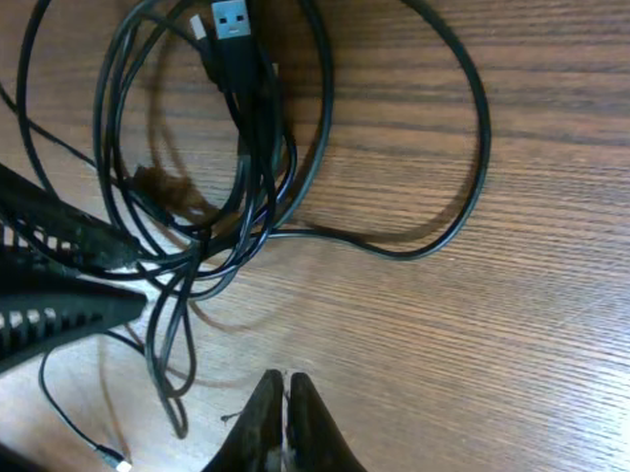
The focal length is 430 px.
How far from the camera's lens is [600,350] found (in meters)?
0.154

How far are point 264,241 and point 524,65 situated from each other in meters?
0.115

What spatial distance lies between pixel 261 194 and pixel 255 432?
12.0 centimetres

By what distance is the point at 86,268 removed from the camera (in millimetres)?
167

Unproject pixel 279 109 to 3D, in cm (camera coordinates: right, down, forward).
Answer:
(-1.4, -4.9, 16.4)

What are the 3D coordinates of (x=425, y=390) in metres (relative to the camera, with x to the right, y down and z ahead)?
(0.047, 0.066, 0.187)

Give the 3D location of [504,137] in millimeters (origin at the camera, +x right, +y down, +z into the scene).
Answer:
(63, -33, 146)

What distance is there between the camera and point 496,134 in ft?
0.482

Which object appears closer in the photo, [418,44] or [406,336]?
[418,44]

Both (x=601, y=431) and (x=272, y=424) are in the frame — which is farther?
(x=601, y=431)

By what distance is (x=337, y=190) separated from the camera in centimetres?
17.7

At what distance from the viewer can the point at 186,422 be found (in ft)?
0.878

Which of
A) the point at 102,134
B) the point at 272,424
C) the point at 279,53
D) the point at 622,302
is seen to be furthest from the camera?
the point at 102,134

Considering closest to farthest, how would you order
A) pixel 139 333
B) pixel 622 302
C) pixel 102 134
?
pixel 622 302 → pixel 102 134 → pixel 139 333

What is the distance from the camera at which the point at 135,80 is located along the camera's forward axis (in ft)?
0.673

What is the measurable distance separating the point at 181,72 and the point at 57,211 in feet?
0.280

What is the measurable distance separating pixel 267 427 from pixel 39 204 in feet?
0.407

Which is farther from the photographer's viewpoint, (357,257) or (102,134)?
(102,134)

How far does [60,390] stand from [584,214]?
36.4cm

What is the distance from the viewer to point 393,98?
0.157m

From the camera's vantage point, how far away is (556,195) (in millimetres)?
145

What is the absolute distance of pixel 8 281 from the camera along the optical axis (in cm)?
11.9

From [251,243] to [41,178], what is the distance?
0.161 m
